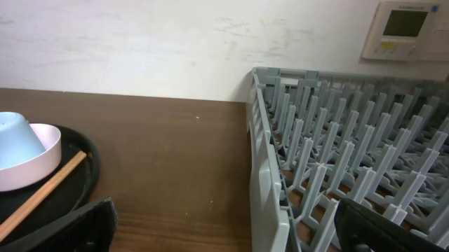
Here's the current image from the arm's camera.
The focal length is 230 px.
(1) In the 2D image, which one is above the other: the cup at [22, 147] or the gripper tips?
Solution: The cup at [22, 147] appears above the gripper tips in the 2D image.
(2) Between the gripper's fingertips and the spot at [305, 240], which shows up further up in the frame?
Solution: In the frame, the gripper's fingertips appear further up.
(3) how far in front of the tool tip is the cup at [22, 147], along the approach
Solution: About 18.8 cm along the axis.
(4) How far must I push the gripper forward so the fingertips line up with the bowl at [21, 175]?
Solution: 16.8 cm or so.
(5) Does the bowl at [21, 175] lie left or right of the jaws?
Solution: Left!
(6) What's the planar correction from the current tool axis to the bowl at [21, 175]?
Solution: The gripper should go 26.5 cm to the left and 11.2 cm down.
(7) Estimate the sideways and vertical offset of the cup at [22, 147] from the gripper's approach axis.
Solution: Aligning the claw with the cup at [22, 147] in the gripper frame takes 26.9 cm to the left and 8.1 cm down.
